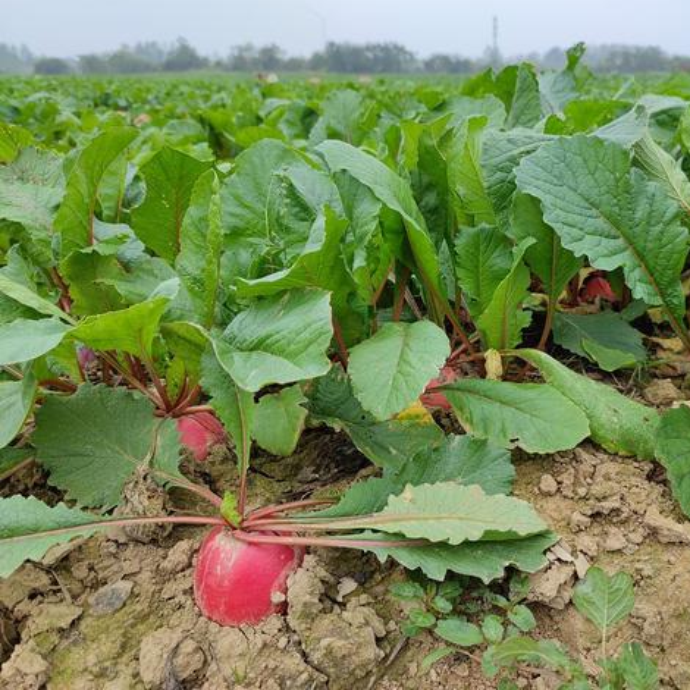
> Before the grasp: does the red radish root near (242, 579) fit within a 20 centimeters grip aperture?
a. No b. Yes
b
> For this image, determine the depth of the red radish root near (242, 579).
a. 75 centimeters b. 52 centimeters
a
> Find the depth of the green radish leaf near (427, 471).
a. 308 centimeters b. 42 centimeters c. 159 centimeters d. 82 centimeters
d
